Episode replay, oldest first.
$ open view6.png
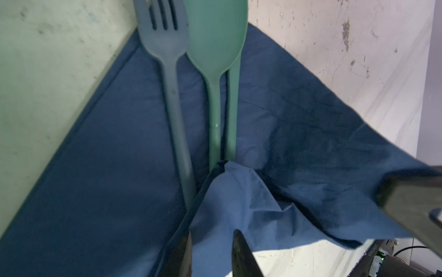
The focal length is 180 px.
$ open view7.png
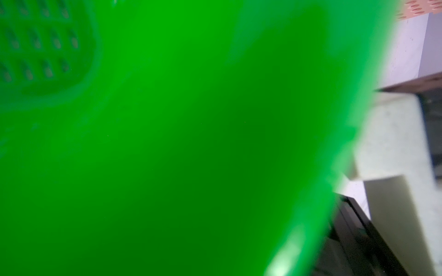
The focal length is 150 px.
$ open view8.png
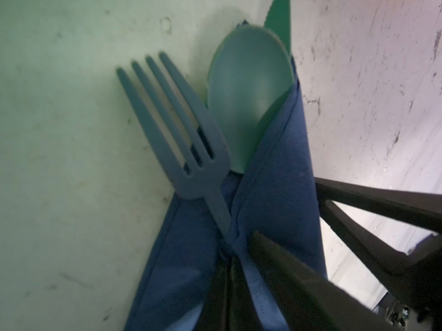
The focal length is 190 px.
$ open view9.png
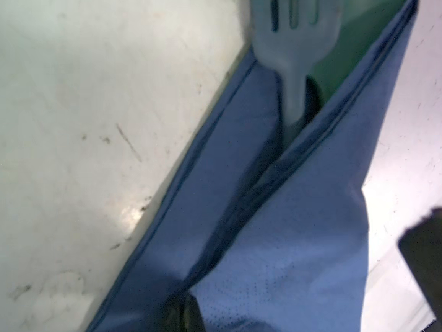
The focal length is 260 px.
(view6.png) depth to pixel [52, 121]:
2.8 in
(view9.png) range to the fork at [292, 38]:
3.2 in
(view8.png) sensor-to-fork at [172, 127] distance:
2.5 in
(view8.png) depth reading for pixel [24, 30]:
1.9 in
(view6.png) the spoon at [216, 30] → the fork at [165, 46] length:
1.2 in
